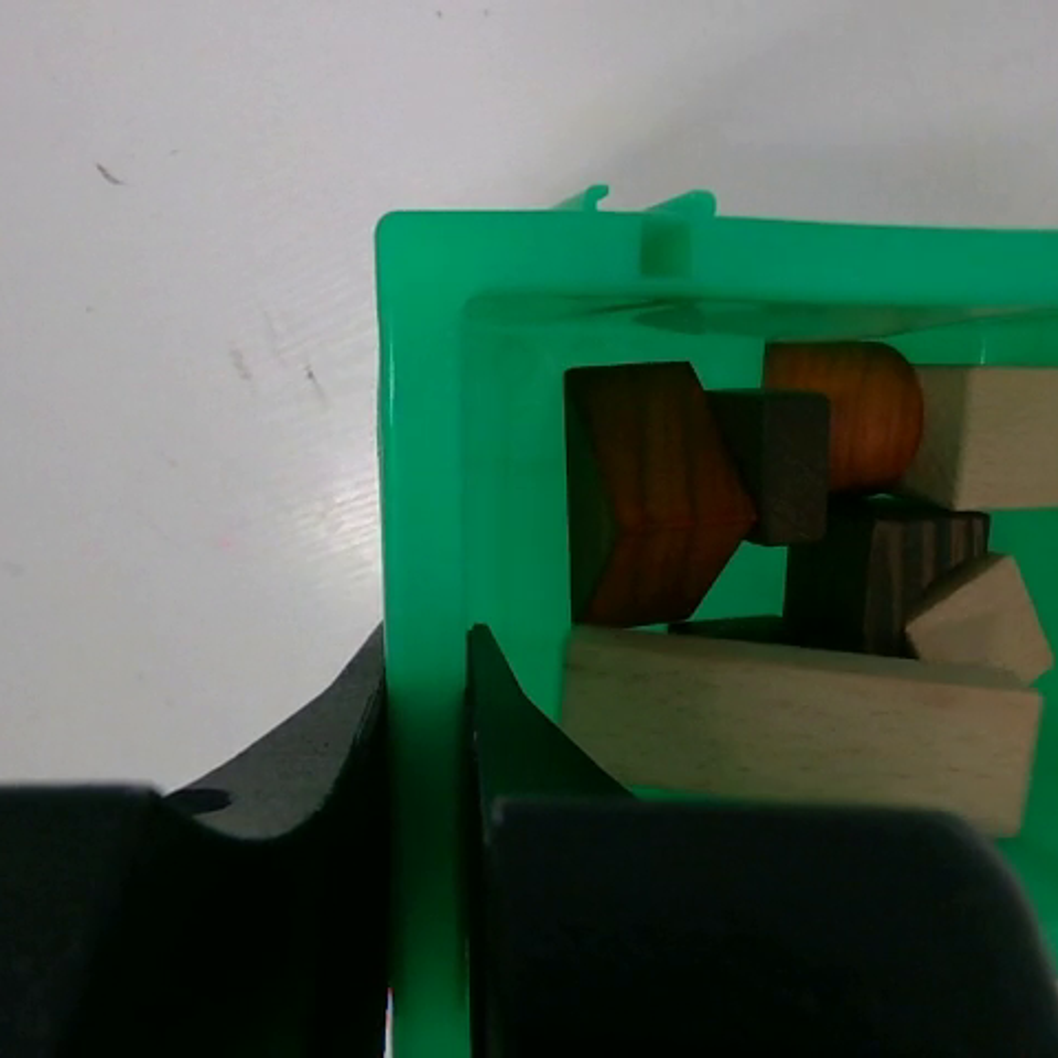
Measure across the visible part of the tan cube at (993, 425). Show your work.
True size ≈ 3.0 cm
Edge pixels: (991, 512), (996, 367)
Apparent size = √((996 − 991)² + (512 − 367)²) = 145 px
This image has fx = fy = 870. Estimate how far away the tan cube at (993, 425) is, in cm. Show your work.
Depth = focal length × true size ÷ apparent size = 870 × 3.0 ÷ 145 = 18.0 cm
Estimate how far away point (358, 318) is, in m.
0.295
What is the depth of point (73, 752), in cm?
33.5
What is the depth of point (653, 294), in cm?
10.7
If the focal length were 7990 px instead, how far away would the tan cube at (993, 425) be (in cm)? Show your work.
Depth = focal length × true size ÷ apparent size = 7990 × 3.0 ÷ 145 = 165.3 cm
